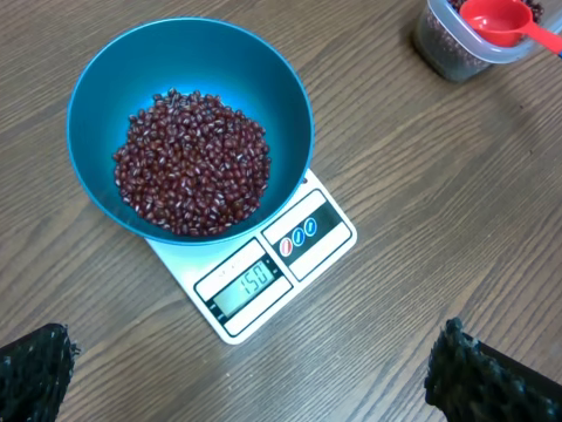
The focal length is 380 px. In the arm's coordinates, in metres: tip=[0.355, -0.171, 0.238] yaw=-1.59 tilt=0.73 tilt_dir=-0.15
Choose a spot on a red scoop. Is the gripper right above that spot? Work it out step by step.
Red scoop: pixel (499, 18)
Where the gripper would land: (224, 324)
Offset right in the image: about 0.268 m
Offset up in the image: about 0.299 m
Image right, in the arm's axes = (cos(yaw), sin(yaw)) = (cos(-1.59), sin(-1.59)) = (-0.019, -1.000)
Image up, in the arm's axes = (-sin(yaw), cos(yaw)) = (1.000, -0.019)
Move = offset right * image right + offset up * image up = 0.268 * (-0.019, -1.000) + 0.299 * (1.000, -0.019) = (0.294, -0.274) m
Goal = tip + move = (0.355, -0.171) + (0.294, -0.274) = (0.649, -0.445) m
Length of the move = sqrt(0.294^2 + (-0.274)^2) = 0.402 m
Lined up (within 0.02 m)? 0.402 >= 0.02, so no
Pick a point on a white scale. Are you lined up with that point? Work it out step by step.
White scale: pixel (245, 274)
Where the gripper would land: (224, 324)
Offset right in the image: about 0.016 m
Offset up in the image: about 0.040 m
Image right, in the arm's axes = (cos(yaw), sin(yaw)) = (cos(-1.59), sin(-1.59)) = (-0.019, -1.000)
Image up, in the arm's axes = (-sin(yaw), cos(yaw)) = (1.000, -0.019)
Move = offset right * image right + offset up * image up = 0.016 * (-0.019, -1.000) + 0.040 * (1.000, -0.019) = (0.040, -0.017) m
Goal = tip + move = (0.355, -0.171) + (0.040, -0.017) = (0.395, -0.188) m
Length of the move = sqrt(0.040^2 + (-0.017)^2) = 0.043 m
Lined up (within 0.02 m)? 0.043 >= 0.02, so no
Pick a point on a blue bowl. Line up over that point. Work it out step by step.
Blue bowl: pixel (184, 53)
Where the gripper would land: (224, 324)
Offset right in the image: about -0.040 m
Offset up in the image: about 0.207 m
Image right, in the arm's axes = (cos(yaw), sin(yaw)) = (cos(-1.59), sin(-1.59)) = (-0.019, -1.000)
Image up, in the arm's axes = (-sin(yaw), cos(yaw)) = (1.000, -0.019)
Move = offset right * image right + offset up * image up = -0.040 * (-0.019, -1.000) + 0.207 * (1.000, -0.019) = (0.208, 0.036) m
Goal = tip + move = (0.355, -0.171) + (0.208, 0.036) = (0.563, -0.135) m
Length of the move = sqrt(0.208^2 + 0.036^2) = 0.211 m
Already lined up (within 0.02 m)? 0.211 >= 0.02, so no
